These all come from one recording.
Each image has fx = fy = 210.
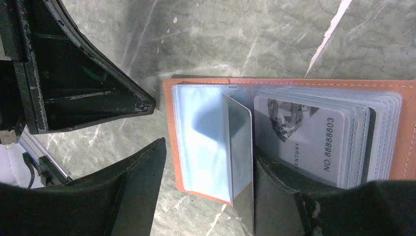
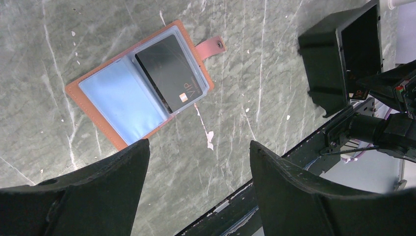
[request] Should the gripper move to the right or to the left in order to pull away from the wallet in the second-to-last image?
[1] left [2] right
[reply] [1] left
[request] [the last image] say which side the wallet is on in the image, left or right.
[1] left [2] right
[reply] [1] left
